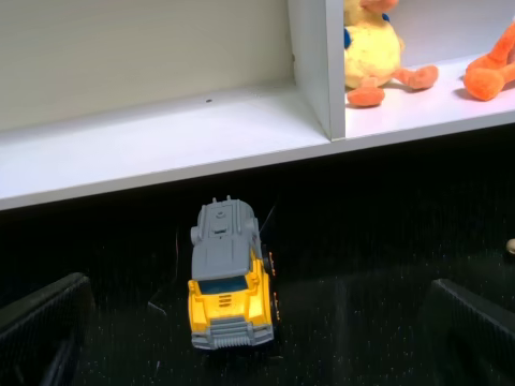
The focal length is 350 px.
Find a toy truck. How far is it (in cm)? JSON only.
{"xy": [231, 301], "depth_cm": 22.7}
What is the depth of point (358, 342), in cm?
24.1
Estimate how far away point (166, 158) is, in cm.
31.5
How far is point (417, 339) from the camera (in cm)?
23.5
